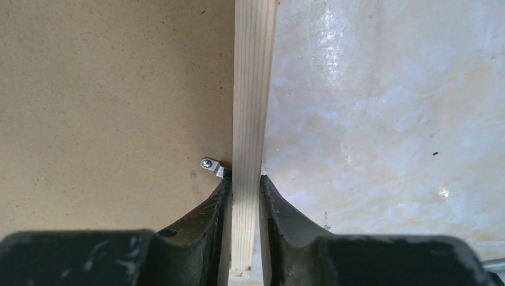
- Quick one: lateral offset from the jaws to the wooden strip (cm)?
- 0.5 cm right
- depth of the wooden strip
[A] 5.4 cm
[B] 10.0 cm
- [B]
